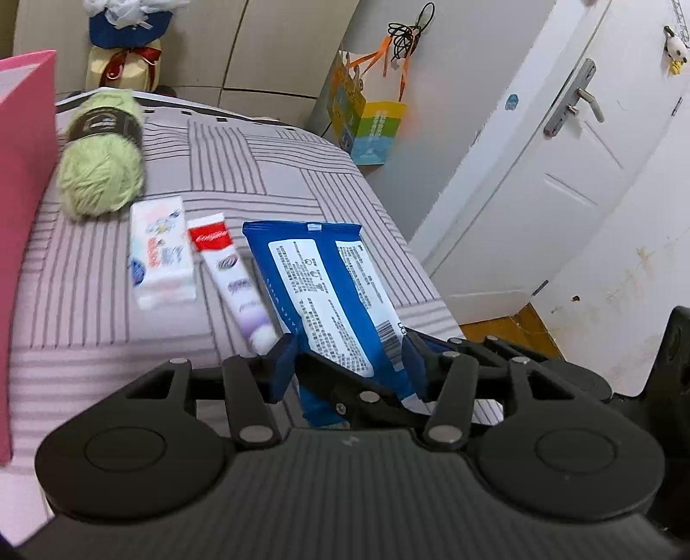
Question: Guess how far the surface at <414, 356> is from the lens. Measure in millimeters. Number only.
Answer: 123

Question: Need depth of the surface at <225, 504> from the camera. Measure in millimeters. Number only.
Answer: 40

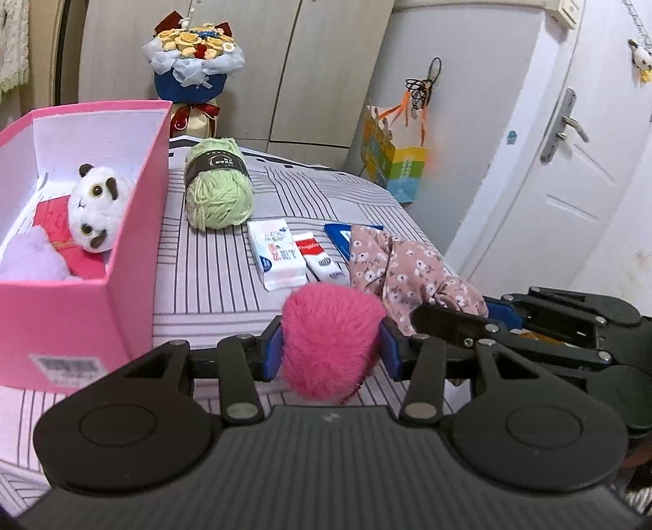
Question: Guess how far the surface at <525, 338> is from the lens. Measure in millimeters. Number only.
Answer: 117

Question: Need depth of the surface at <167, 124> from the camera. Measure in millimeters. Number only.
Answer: 270

